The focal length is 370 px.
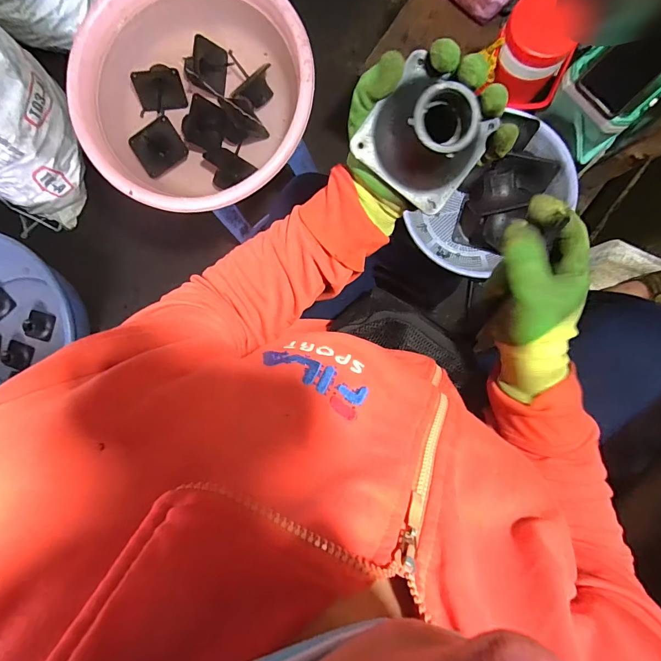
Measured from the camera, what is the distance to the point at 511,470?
0.27 m

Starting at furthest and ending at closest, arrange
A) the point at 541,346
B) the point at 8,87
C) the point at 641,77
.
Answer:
the point at 8,87, the point at 641,77, the point at 541,346

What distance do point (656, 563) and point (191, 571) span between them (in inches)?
24.12

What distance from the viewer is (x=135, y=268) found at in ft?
4.20

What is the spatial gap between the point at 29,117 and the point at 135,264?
0.48 metres

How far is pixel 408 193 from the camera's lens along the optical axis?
305mm

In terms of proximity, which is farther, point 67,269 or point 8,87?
point 67,269

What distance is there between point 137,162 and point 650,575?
1033 mm

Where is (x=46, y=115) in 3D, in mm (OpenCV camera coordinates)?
(-778, -589, 985)

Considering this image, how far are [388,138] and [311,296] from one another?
15.8cm

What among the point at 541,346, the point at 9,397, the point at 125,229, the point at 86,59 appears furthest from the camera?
the point at 125,229

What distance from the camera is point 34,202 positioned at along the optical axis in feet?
3.67

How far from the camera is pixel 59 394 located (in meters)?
0.17

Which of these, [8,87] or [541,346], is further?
[8,87]

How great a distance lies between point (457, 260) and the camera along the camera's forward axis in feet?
2.19

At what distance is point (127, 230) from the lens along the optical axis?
1.24m

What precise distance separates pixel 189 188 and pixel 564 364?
2.371 feet

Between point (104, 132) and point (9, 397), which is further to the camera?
point (104, 132)

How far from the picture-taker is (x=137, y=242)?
1250mm

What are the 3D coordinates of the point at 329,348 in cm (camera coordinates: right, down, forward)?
(-0.1, 1.3, 26.9)

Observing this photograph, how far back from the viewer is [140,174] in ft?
2.33

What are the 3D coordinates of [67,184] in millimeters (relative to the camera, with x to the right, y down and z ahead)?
(-819, -455, 1125)

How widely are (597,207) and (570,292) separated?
3.475 ft
